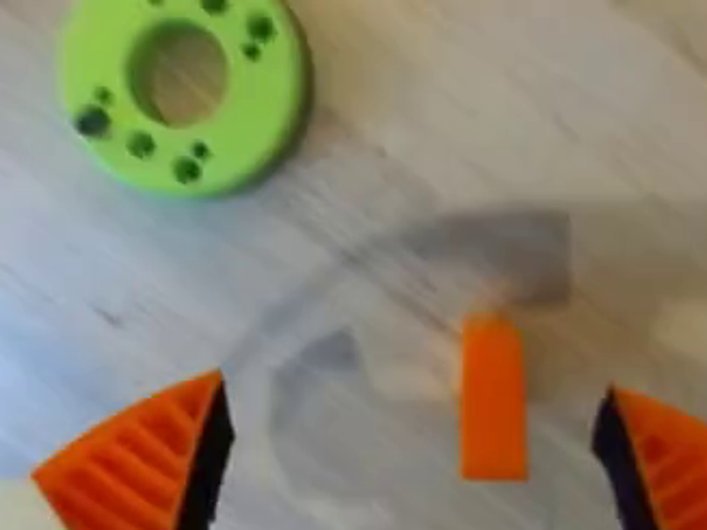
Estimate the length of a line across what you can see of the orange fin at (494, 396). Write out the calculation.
Actual size ~ 2.1 cm
Edges: (459, 398), (526, 396)
Size in pixels = sqrt((526 - 459)**2 + (398 - 396)**2) = 67 px
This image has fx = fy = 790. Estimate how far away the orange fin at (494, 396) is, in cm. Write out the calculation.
Depth = focal length * actual size / size in pixels = 790 * 2.1 / 67 = 24.8 cm
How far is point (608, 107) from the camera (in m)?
0.295
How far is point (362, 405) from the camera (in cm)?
32.1
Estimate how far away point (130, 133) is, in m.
0.288
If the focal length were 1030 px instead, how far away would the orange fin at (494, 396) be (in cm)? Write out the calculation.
Depth = focal length * actual size / size in pixels = 1030 * 2.1 / 67 = 32.3 cm
